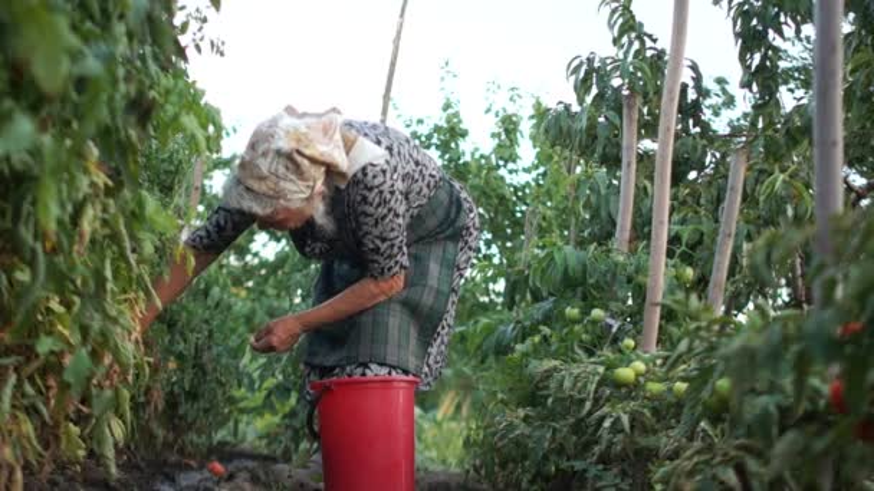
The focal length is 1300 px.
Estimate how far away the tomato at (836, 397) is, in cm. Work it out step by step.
Edges: (836, 377), (838, 413)
True size ~ 4.7 cm
Size in pixels = sqrt((838 - 836)**2 + (413 - 377)**2) = 36 px
Distance from the camera = focal length * true size / size in pixels = 1300 * 4.7 / 36 = 169.7 cm
